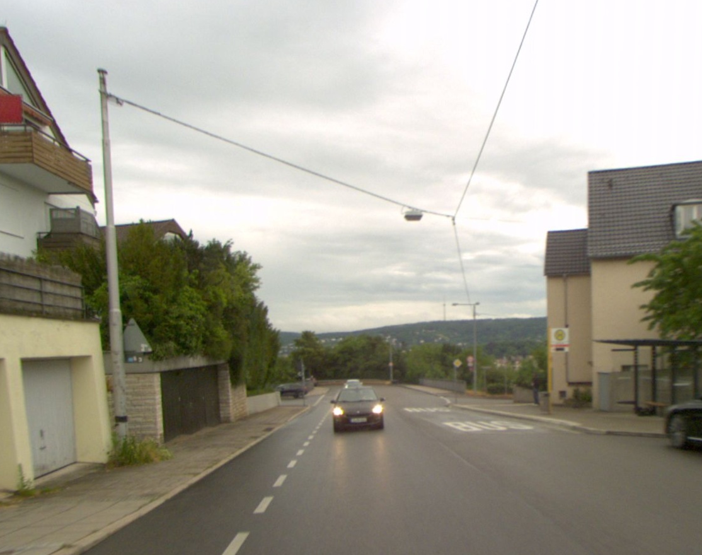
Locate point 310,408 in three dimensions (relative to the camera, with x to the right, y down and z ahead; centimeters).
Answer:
(-243, 875, 3783)

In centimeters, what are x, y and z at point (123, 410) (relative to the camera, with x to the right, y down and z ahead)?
(-478, 294, 1282)

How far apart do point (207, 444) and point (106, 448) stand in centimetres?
451

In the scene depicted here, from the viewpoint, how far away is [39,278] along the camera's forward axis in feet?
37.7

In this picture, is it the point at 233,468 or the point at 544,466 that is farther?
the point at 233,468

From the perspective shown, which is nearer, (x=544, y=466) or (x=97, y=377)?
(x=544, y=466)

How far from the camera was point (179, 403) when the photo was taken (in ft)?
63.5

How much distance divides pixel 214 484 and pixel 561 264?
24.5 m

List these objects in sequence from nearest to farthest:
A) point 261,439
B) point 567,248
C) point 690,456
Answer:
point 690,456, point 261,439, point 567,248

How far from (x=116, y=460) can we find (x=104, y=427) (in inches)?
29.1

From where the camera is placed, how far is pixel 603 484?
25.1ft

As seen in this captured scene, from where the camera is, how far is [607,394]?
75.5ft

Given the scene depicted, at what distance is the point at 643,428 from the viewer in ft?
45.5

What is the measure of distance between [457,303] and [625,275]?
2822 centimetres

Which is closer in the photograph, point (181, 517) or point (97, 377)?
point (181, 517)

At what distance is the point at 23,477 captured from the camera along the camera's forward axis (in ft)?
31.0

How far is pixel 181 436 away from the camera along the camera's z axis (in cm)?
1912

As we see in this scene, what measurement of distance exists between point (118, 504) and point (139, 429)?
7269 mm

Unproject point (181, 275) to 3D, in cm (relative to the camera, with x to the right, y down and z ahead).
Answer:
(-446, 8, 1679)

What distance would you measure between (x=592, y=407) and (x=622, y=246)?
25.1 ft

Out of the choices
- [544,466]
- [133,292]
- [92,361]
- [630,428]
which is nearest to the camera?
[544,466]

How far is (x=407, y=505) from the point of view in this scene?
23.5 ft

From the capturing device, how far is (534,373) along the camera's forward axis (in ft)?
110
